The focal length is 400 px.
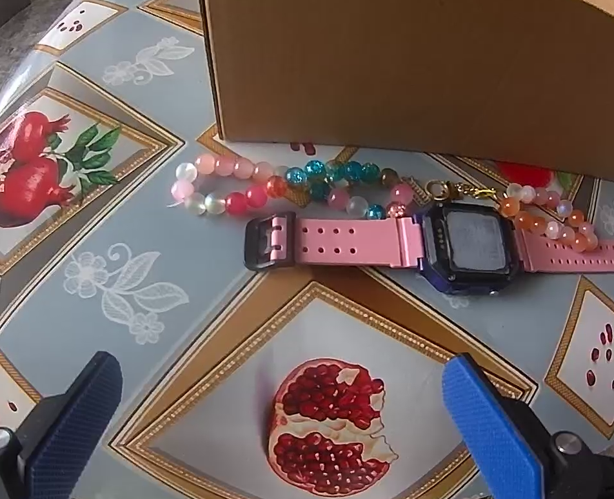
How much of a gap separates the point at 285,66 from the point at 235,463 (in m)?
0.159

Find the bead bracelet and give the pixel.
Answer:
(277,190)

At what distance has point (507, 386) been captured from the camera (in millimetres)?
152

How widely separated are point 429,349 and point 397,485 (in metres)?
0.059

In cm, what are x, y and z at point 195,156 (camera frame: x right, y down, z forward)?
(-5.5, -4.7, 18.8)

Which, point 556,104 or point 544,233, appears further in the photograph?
point 544,233

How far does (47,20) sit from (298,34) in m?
1.352

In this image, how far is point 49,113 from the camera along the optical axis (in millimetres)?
192

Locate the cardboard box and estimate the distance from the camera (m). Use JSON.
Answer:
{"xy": [438, 55], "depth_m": 0.140}

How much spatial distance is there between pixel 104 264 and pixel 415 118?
0.158 m

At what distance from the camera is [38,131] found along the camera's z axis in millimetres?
186

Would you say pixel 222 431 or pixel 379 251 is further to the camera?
pixel 379 251

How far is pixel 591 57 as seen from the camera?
0.417 ft

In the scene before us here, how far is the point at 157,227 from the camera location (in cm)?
17.0

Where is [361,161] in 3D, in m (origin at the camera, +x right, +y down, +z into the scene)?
(0.028, -0.044, 0.194)

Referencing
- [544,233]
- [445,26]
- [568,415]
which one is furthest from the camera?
[544,233]

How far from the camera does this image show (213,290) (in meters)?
0.160

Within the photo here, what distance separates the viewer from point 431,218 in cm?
16.9

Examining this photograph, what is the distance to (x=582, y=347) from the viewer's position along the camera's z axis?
16.1 cm
